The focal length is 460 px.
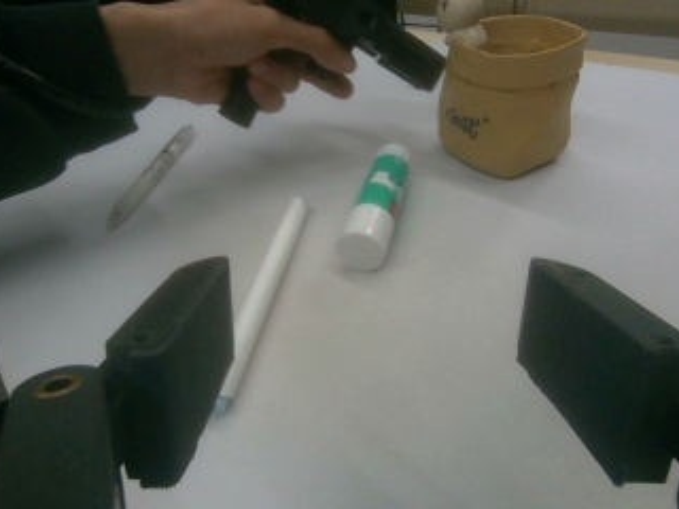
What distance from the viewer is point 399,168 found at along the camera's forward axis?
277mm

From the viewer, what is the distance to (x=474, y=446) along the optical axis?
16.3cm

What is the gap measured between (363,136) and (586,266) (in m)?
0.200

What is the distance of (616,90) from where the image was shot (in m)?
0.375

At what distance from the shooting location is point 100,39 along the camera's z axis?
0.834ft

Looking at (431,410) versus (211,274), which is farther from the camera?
(431,410)

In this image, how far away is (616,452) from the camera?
2.86 inches

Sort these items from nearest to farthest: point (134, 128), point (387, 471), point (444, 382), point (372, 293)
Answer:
point (387, 471) < point (444, 382) < point (372, 293) < point (134, 128)

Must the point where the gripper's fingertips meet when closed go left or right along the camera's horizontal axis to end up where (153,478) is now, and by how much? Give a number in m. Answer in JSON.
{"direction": "left", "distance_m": 0.036}

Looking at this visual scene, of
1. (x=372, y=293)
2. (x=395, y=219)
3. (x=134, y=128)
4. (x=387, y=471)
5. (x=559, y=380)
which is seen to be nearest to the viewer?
(x=559, y=380)

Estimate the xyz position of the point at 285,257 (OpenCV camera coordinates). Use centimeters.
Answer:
(-2.9, 0.2, 25.1)

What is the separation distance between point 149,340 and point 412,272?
0.181 meters

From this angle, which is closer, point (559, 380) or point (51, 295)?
point (559, 380)

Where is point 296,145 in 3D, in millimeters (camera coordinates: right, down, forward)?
(-35, -87, 368)

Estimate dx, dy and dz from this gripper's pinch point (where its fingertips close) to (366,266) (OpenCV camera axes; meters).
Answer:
(0.006, -0.001, 0.126)

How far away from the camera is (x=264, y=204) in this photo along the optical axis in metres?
0.305

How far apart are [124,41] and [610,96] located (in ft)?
1.165

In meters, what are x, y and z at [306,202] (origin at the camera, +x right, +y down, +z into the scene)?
(-0.021, -0.032, 0.288)

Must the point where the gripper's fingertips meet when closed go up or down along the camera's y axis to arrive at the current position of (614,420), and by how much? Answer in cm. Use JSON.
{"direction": "down", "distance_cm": 2.0}

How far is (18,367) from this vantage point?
0.220 m

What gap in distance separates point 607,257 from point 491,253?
55 millimetres

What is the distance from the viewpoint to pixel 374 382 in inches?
7.42

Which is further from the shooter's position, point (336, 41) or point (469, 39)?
point (336, 41)

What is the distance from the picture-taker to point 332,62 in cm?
29.8

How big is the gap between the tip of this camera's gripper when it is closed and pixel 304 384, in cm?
9.5

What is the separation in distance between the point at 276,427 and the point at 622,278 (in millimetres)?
170

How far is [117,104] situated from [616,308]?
0.287 metres
